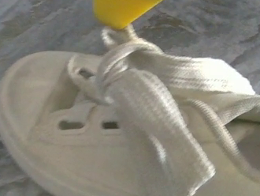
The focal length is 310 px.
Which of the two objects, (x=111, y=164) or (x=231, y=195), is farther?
(x=111, y=164)

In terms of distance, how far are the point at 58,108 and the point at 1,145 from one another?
77 millimetres

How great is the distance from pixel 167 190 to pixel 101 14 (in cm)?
9.1

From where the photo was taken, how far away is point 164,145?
0.136 metres

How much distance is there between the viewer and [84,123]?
0.610 ft

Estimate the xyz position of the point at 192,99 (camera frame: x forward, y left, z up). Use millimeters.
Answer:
(149, -30, -1)

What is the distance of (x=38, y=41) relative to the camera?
0.295 metres

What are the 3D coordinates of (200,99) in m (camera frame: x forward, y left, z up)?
(0.150, -0.034, -0.001)

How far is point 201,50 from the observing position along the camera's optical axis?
0.274 m

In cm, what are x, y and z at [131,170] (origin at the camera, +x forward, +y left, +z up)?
(17.3, -0.1, -4.1)

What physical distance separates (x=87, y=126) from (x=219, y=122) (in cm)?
7.9

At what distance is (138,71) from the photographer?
0.452 ft

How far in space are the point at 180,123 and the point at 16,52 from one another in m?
0.211

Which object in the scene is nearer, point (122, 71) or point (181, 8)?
point (122, 71)

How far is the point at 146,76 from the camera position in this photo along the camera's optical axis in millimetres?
135

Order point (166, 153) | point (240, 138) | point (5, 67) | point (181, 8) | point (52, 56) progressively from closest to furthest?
1. point (166, 153)
2. point (240, 138)
3. point (52, 56)
4. point (5, 67)
5. point (181, 8)

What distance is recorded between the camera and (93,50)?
283 mm

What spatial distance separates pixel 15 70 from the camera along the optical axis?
0.214 m

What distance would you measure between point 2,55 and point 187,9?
18.1 centimetres

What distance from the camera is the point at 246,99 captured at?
15.2 centimetres

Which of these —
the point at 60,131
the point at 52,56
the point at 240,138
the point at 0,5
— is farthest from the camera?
the point at 0,5

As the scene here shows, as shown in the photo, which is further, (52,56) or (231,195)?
(52,56)

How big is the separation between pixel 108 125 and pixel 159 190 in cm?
4.8
